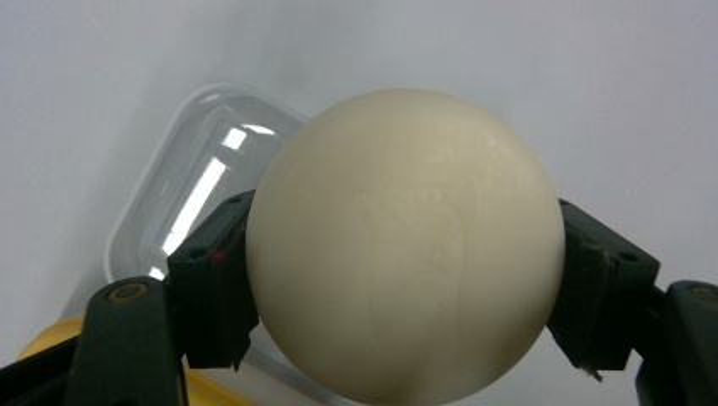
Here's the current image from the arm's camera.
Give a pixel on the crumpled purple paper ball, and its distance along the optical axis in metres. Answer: The camera can't see the crumpled purple paper ball from here.
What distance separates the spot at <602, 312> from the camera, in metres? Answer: 0.068 m
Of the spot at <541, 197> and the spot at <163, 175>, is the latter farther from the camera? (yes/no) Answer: yes
